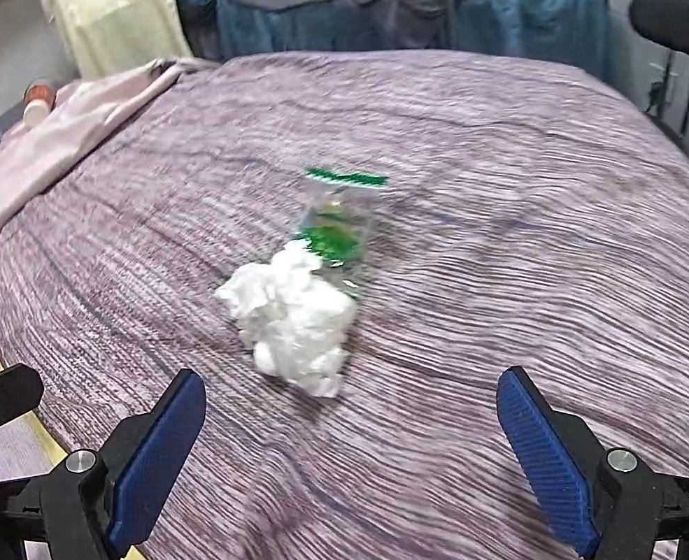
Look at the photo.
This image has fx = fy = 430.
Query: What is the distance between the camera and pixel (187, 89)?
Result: It's about 0.571 metres away.
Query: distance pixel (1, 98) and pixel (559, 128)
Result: That's roughly 2.241 metres.
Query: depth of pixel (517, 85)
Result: Around 0.286 metres.
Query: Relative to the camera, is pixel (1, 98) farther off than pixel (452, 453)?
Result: Yes.
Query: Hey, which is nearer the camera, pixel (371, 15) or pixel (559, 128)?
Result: The closer one is pixel (559, 128).
